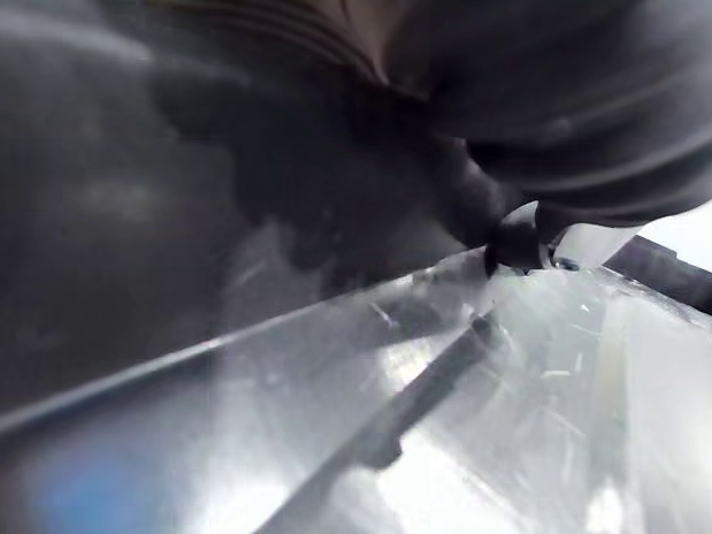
Prompt: Which is closest to the camera between pixel (x=372, y=306) and pixel (x=630, y=9)? Use a full sentence.
Response: Between pixel (x=630, y=9) and pixel (x=372, y=306), the nearer to the camera turns out to be pixel (x=630, y=9).

Prompt: How far away does pixel (x=157, y=352) sit from the point where this was shot? Use a full sentence.
Response: In this image, the depth of pixel (x=157, y=352) is roughly 2.5 inches.

Prompt: Work out how far pixel (x=201, y=445) is from the camera's viewpoint. Use a full sentence.
Response: Judging by eye, pixel (x=201, y=445) is 2.3 inches from the camera.

